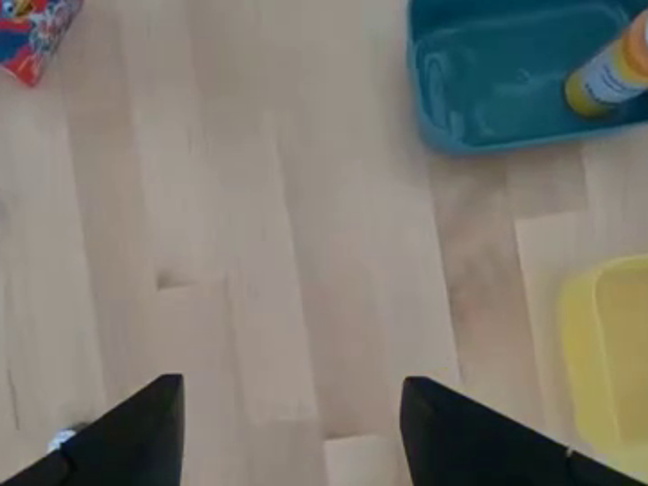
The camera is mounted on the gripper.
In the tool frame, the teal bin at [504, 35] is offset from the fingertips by 0.15 metres right, 0.09 metres up and 0.31 metres forward.
